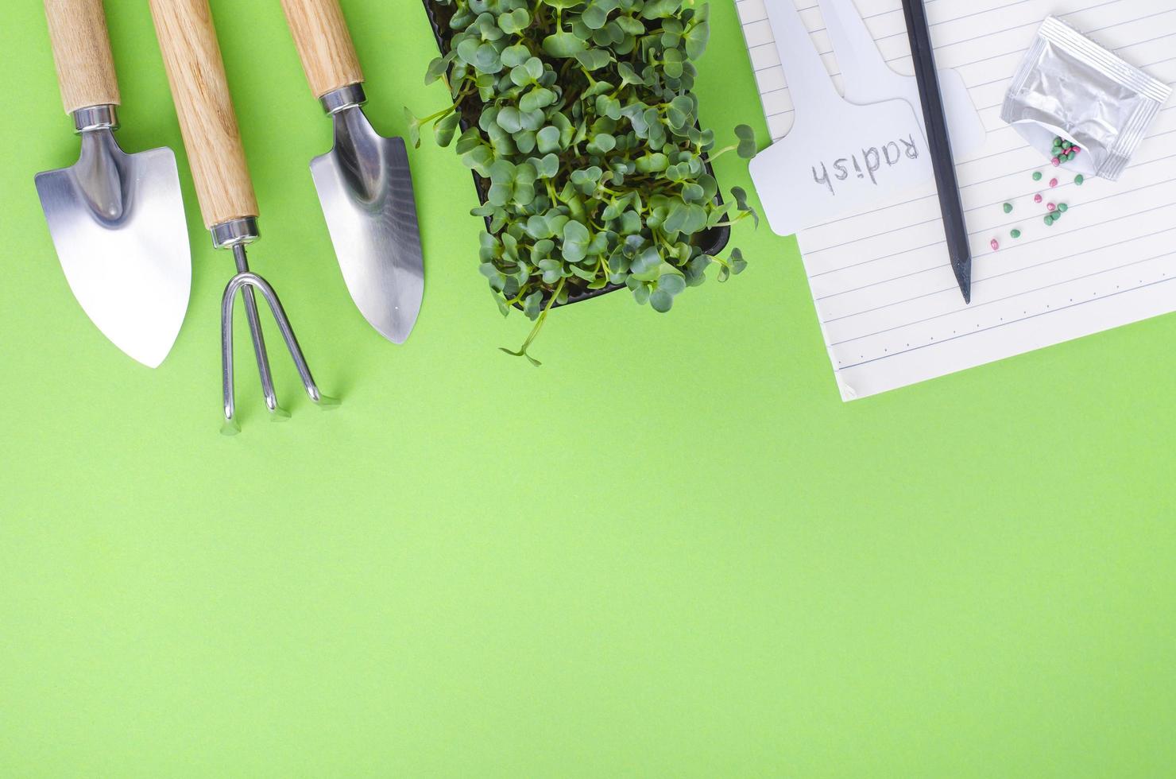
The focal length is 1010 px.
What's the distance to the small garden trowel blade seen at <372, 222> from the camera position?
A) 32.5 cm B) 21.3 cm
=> A) 32.5 cm
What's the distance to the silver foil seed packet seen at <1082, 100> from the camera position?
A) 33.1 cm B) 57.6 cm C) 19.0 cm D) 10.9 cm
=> A) 33.1 cm
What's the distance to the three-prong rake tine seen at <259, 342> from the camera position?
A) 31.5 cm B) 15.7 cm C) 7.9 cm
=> A) 31.5 cm
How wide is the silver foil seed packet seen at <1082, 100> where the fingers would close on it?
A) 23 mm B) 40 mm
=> B) 40 mm
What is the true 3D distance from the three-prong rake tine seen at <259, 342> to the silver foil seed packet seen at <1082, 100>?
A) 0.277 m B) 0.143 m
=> A) 0.277 m
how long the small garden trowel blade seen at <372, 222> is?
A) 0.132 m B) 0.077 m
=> B) 0.077 m
